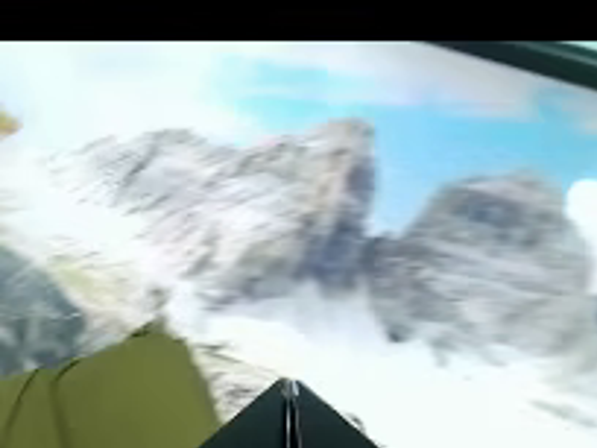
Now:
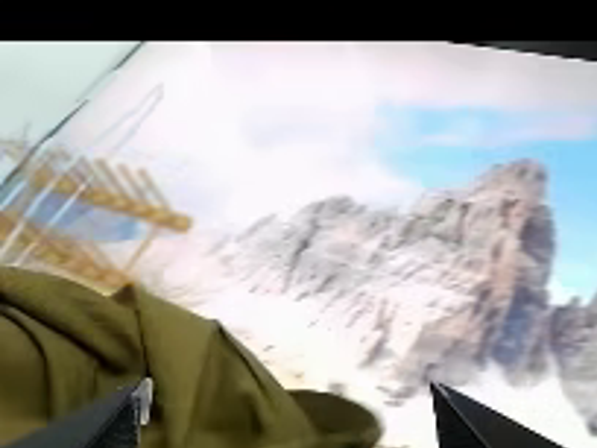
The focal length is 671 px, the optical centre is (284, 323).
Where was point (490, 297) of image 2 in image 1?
[314, 225]
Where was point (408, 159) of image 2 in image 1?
[251, 105]
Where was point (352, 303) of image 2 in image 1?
[183, 220]
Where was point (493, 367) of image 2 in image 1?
[310, 283]
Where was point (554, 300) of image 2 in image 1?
[372, 232]
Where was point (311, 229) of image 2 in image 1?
[148, 154]
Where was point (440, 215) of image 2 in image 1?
[276, 154]
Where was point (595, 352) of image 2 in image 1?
[401, 276]
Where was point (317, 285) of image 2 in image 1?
[149, 203]
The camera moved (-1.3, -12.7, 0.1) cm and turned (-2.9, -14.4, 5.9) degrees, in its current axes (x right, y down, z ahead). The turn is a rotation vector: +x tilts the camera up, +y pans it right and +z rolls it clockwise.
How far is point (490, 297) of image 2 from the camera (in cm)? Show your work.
Match in image 1: (314, 225)
Lens distortion: small
Corrected for the turn = (314, 225) rotated by (2.9, 14.4, -5.9) degrees = (477, 173)
Disparity in y = 173 - 297 = -124 px
Pixels from centre = 173 - 323 = -150 px
Depth = (focal length * move down - pixels from centre * move ahead) / disparity = (671 * (-12.7) - (-150) * 0.1) / (-124) = (-8521.7 - (-15)) / (-124) = -8506.7 / (-124) = 68.6 cm
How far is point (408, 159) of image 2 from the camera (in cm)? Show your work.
Match in image 1: (251, 105)
Lens distortion: small
Corrected for the turn = (251, 105) rotated by (2.9, 14.4, -5.9) degrees = (397, 59)
Disparity in y = 59 - 159 = -100 px
Pixels from centre = 59 - 323 = -264 px
Depth = (focal length * move down - pixels from centre * move ahead) / disparity = (671 * (-12.7) - (-264) * 0.1) / (-100) = (-8521.7 - (-26.4)) / (-100) = -8495.3 / (-100) = 85.0 cm
